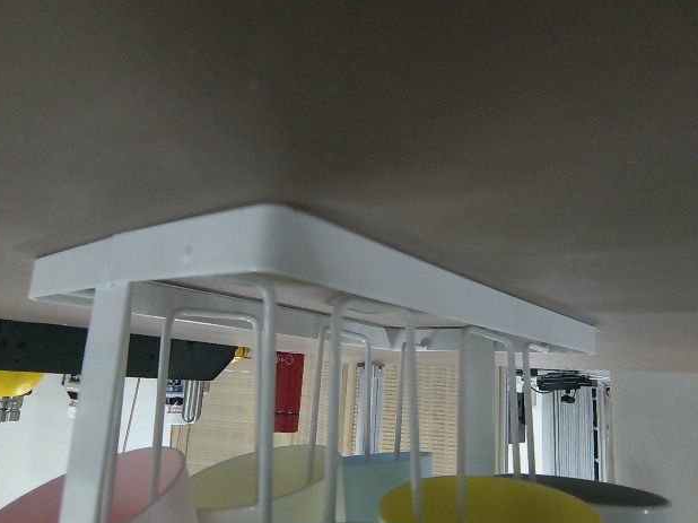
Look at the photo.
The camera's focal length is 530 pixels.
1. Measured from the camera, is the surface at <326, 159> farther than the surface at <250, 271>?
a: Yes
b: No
b: No
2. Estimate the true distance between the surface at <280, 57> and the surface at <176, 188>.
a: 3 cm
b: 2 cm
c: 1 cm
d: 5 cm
d: 5 cm
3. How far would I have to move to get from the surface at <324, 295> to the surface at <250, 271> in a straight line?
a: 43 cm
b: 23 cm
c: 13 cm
c: 13 cm
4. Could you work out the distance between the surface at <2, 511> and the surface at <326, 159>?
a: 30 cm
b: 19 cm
b: 19 cm
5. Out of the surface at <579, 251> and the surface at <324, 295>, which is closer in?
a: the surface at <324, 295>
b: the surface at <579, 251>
b: the surface at <579, 251>
